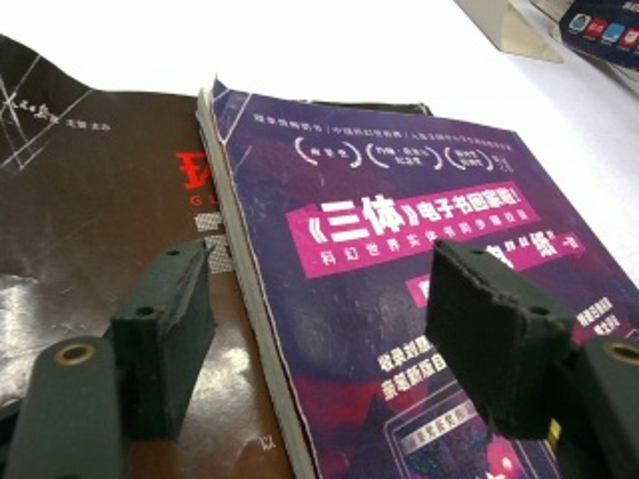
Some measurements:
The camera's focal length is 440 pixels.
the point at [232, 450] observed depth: 4 inches
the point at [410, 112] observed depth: 9 inches
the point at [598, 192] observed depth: 10 inches
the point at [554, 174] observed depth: 10 inches
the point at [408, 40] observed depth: 11 inches
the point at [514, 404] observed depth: 3 inches
